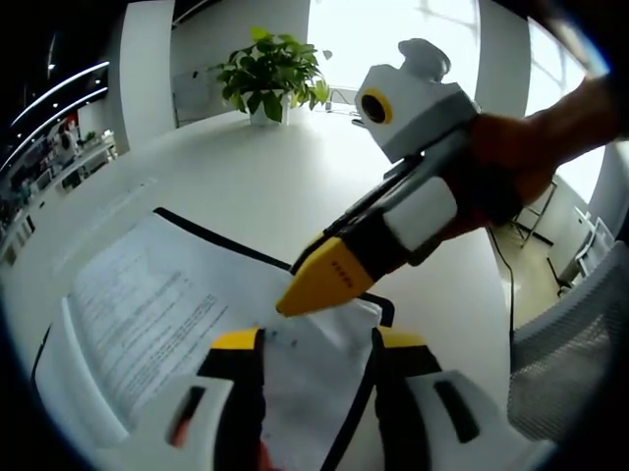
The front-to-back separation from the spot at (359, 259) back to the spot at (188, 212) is 14.1 centimetres.
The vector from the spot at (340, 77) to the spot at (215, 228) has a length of 227.1 centimetres.
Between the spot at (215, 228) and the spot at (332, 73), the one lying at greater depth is the spot at (332, 73).
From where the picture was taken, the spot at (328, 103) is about 96.3 centimetres away.
